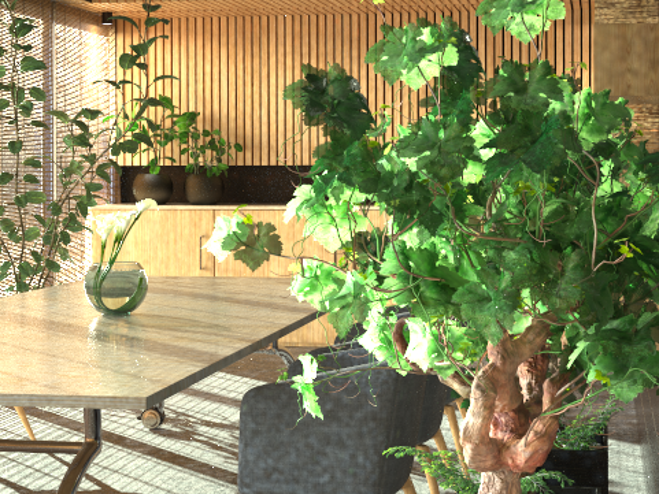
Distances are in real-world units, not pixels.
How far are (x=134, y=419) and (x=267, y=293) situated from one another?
1.79 metres

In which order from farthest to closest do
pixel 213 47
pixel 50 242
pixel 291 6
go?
pixel 213 47 > pixel 291 6 > pixel 50 242

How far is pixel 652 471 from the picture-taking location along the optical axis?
5.16 meters

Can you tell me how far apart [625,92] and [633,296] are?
2285 mm

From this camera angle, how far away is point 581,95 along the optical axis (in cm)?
192

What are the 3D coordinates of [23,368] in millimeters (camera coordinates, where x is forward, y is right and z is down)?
(4313, -1045, 415)

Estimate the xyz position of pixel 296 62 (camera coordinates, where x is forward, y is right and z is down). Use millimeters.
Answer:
(11527, -310, -1758)

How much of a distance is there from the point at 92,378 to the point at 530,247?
8.30 ft

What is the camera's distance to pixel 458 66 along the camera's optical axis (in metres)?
2.03

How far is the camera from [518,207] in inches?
80.4

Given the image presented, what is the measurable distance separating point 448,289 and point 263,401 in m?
2.59

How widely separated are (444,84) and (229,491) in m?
4.48

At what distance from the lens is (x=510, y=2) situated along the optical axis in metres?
1.92

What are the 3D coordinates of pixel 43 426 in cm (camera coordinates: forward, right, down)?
(786, -178, 112)

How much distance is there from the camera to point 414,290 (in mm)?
1919

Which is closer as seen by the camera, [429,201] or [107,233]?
[429,201]

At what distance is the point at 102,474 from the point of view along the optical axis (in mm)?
6616

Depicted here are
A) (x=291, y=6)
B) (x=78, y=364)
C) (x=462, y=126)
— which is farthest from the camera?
(x=291, y=6)

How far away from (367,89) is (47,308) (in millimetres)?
6013

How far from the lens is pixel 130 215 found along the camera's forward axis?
18.9 ft

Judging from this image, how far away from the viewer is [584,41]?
35.8 feet

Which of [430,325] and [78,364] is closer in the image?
[430,325]

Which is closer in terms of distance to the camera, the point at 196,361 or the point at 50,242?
the point at 196,361
